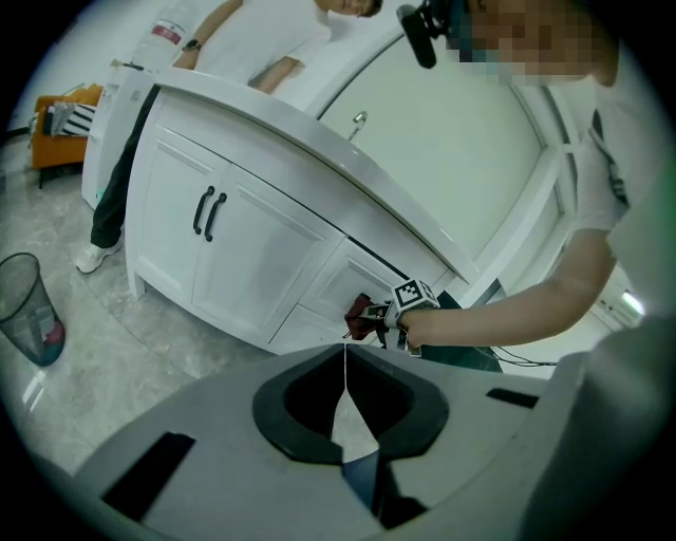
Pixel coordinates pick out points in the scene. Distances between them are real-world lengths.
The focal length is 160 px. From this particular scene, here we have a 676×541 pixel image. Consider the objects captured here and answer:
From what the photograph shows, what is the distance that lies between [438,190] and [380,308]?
939 mm

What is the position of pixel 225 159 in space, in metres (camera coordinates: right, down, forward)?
(-0.234, -0.224, 0.244)

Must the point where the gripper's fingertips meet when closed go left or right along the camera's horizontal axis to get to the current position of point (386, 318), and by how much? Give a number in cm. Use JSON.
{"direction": "right", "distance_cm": 9.3}

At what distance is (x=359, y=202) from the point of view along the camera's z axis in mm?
312

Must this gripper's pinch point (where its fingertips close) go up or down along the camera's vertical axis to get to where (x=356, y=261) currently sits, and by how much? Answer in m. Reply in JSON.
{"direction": "up", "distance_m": 0.071}

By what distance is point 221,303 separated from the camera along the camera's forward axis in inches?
15.77

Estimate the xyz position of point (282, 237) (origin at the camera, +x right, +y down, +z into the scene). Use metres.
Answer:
(-0.127, -0.070, 0.333)

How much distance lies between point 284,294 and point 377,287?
0.804 ft

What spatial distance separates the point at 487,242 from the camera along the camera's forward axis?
106.0cm

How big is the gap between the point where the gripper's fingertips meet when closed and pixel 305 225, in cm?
27.3

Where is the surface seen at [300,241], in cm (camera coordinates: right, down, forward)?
(-8.9, -6.1, 34.2)

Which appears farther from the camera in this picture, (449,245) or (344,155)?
(449,245)

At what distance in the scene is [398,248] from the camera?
368mm

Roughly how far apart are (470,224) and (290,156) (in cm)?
129.3

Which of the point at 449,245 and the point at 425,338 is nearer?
the point at 425,338

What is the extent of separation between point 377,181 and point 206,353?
0.773 m

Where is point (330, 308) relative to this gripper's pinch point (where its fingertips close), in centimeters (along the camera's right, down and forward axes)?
(-3.8, 5.4, 32.3)

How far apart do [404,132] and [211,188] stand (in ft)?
3.271

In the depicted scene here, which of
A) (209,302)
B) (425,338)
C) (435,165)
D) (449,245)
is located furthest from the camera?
(435,165)

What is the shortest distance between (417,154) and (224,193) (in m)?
1.006

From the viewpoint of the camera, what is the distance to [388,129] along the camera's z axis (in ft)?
2.341

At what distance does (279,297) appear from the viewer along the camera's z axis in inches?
15.86

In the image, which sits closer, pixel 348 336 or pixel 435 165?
pixel 348 336

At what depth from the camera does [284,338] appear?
1.563ft

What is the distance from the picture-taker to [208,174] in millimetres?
252

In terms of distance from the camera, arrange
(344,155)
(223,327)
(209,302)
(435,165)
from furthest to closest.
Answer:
1. (435,165)
2. (223,327)
3. (209,302)
4. (344,155)

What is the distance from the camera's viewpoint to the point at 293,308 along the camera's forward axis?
0.422 metres
